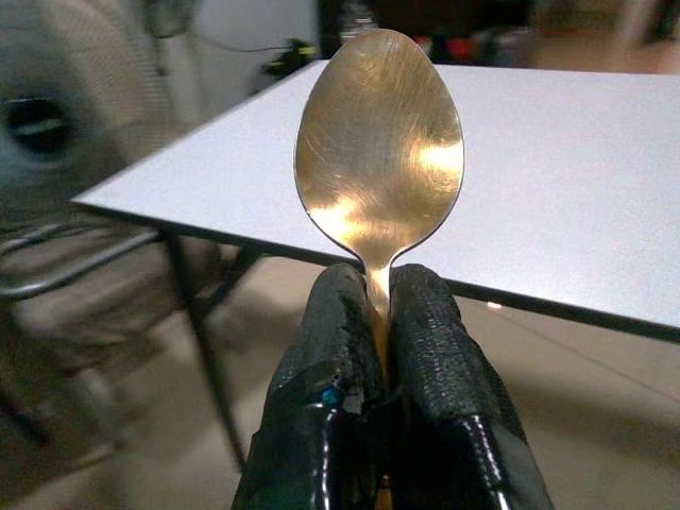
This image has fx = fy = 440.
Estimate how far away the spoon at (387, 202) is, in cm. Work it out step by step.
Real size ≈ 4.2 cm
Edges: (294, 164), (441, 224)
Size in the image = sqrt((441 - 294)^2 + (224 - 164)^2) = 159 px
Depth = focal length * real size / size in the image = 440 * 4.2 / 159 = 11.6 cm
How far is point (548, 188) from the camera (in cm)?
41.8
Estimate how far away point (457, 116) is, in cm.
11.5
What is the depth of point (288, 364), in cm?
6.5
